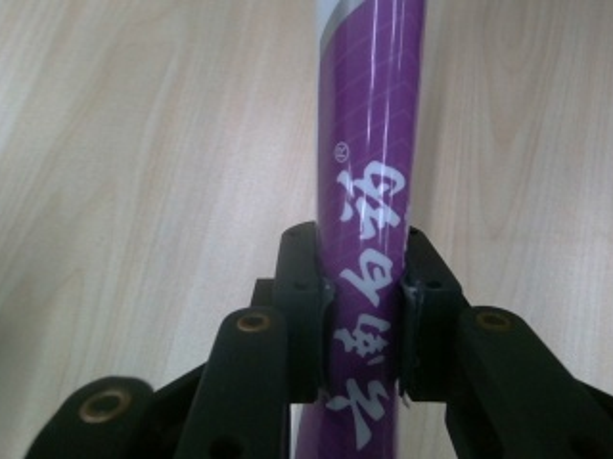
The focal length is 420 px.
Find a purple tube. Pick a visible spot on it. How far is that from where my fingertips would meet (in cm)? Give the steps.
Where the fingertips would meet: at (346, 253), depth ≈ 11.2 cm
Purple tube: at (372, 33), depth ≈ 7.5 cm
Forward = object depth - fingertip depth = 7.5 - 11.2 = -3.7 cm
Right of the fingertips ≈ 0.1 cm
Down from the fingertips ≈ -4.2 cm
Total distance = sqrt(forward^2 + right^2 + down^2) = sqrt((-3.7)^2 + 0.1^2 + (-4.2)^2) = 5.6 cm
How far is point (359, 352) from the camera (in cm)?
8.3
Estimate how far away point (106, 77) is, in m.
0.20
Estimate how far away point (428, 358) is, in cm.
8.0
